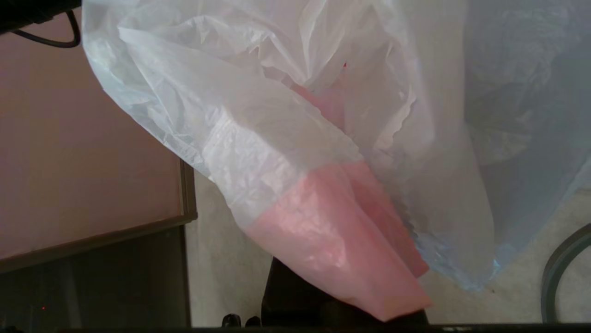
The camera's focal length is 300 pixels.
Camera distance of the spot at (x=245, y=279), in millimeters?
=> 711 millimeters
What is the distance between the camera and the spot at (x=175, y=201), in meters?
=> 0.812 meters
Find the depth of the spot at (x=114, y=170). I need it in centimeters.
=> 69.5 centimeters
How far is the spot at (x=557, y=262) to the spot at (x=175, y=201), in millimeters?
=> 792 millimeters
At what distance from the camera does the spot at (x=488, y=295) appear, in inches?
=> 15.1 inches
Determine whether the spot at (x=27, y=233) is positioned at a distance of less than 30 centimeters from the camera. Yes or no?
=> No
